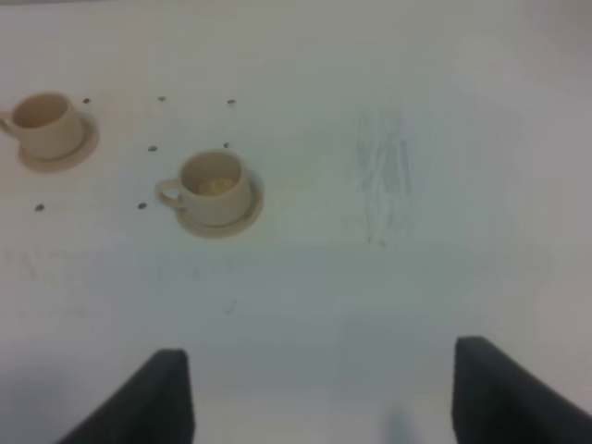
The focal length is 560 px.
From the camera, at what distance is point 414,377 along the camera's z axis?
36.4 centimetres

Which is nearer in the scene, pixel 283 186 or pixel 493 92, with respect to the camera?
pixel 283 186

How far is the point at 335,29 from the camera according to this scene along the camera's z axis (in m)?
0.64

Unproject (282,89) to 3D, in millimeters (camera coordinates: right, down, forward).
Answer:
(-12, -141, 575)

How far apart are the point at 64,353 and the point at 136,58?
0.36 meters

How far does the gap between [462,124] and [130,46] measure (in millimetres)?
382

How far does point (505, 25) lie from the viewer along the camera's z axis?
0.62 m

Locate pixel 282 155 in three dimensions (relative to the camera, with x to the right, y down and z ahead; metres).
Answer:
(-0.010, -0.064, 0.510)

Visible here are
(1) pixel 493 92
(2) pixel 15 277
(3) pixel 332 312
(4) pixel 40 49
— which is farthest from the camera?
(4) pixel 40 49

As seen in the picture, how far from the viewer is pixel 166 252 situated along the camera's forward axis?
1.466 ft

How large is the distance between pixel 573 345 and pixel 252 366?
0.21 metres

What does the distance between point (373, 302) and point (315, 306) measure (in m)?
0.04

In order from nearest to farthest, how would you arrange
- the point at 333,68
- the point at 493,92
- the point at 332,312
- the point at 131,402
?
the point at 131,402 < the point at 332,312 < the point at 493,92 < the point at 333,68

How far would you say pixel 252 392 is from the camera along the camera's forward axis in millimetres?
365

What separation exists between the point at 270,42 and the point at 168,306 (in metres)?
0.35

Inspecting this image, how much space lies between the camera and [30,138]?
1.608ft

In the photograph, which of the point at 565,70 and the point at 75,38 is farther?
the point at 75,38

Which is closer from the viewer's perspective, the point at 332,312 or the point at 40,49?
the point at 332,312

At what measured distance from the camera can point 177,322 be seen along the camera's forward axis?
404 millimetres

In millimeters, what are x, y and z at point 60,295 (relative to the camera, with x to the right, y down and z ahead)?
(-177, 53, 426)

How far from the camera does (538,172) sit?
47.5 centimetres

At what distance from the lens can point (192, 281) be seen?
0.43 meters

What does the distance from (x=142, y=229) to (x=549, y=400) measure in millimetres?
404
